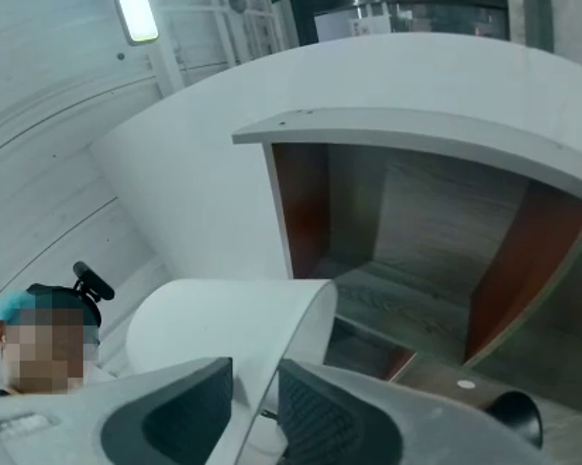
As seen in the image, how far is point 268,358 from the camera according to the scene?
4.00 inches

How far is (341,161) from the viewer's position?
29.7cm

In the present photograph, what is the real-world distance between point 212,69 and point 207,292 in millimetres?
2169

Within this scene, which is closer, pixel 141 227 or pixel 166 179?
pixel 166 179

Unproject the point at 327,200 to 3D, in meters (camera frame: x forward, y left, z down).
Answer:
(0.345, -0.060, -0.051)

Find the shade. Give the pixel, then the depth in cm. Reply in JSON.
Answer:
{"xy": [226, 329], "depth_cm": 11.4}

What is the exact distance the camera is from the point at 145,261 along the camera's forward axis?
1399mm

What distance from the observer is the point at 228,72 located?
0.992 ft

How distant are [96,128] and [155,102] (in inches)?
20.05

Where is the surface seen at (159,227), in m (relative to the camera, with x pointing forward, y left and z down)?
(0.989, 0.691, -0.036)

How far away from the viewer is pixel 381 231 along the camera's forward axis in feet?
1.065

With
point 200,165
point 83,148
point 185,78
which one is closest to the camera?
point 200,165

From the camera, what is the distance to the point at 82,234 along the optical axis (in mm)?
1064

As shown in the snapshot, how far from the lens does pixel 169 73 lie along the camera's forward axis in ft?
3.955

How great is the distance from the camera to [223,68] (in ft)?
5.416

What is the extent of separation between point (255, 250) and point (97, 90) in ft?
5.299

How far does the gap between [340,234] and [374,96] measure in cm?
21.9

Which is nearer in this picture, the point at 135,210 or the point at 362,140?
the point at 362,140
